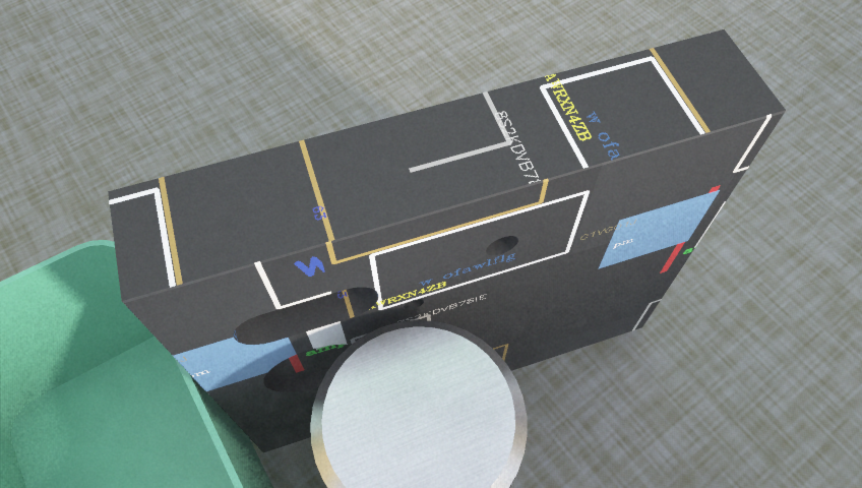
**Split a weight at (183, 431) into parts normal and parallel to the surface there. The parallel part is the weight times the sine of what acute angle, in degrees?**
0°

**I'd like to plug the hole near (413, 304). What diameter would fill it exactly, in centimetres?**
0.7 cm

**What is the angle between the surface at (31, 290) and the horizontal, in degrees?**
90°

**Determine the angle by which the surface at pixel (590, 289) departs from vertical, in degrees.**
0°

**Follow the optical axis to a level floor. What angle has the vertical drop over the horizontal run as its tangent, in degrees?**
60°

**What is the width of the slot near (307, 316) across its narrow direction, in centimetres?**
2.1 cm

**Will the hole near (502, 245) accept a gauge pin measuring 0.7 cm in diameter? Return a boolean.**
true

